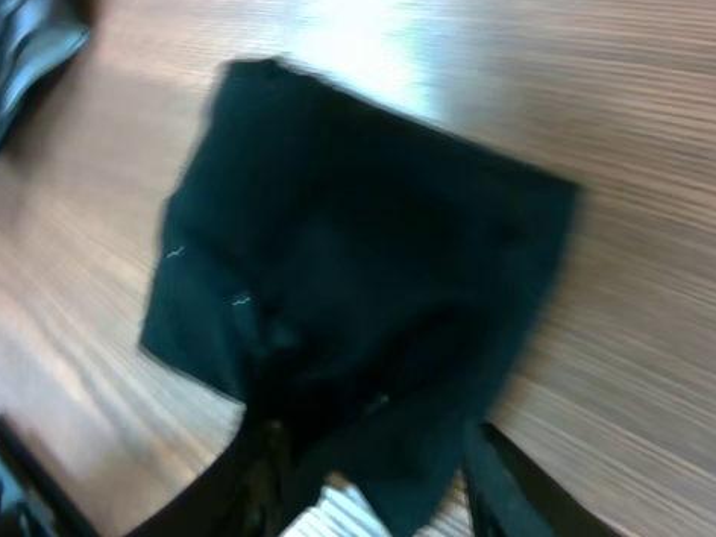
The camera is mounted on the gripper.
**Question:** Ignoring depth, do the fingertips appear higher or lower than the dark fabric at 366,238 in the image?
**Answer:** lower

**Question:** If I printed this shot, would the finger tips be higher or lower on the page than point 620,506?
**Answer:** higher

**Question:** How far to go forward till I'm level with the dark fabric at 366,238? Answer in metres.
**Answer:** ~0.129 metres

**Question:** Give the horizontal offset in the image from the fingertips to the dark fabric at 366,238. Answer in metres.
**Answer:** 0.005 metres left

